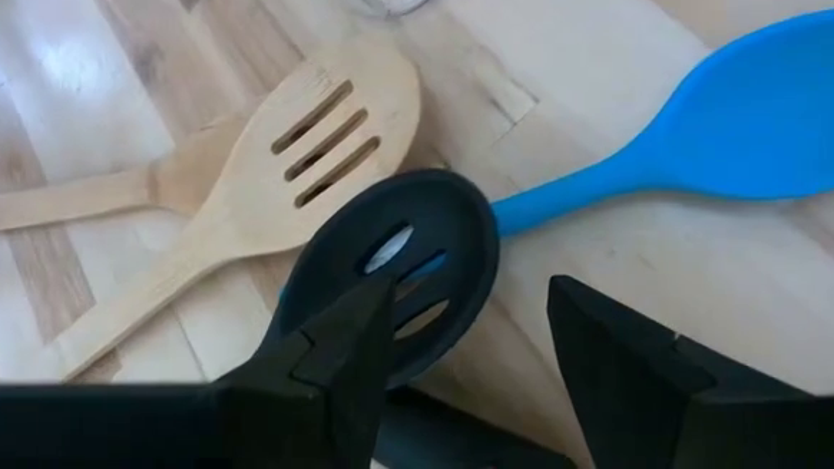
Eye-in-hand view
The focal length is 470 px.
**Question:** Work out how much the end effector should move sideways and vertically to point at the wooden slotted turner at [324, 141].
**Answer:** 4.8cm left / 2.1cm up

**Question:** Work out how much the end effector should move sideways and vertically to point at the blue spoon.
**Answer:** 7.2cm right / 3.5cm up

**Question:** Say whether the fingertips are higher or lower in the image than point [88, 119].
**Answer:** lower

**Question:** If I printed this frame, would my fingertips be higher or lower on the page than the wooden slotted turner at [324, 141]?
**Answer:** lower

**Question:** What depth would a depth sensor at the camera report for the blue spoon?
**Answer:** 11.3cm

